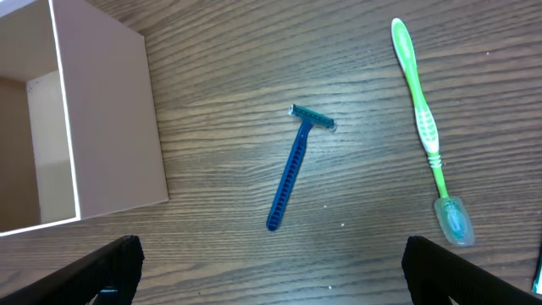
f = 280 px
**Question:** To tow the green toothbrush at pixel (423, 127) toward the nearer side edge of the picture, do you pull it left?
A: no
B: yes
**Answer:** A

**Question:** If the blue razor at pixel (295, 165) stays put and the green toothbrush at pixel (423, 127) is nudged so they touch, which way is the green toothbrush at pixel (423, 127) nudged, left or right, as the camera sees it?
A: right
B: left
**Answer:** B

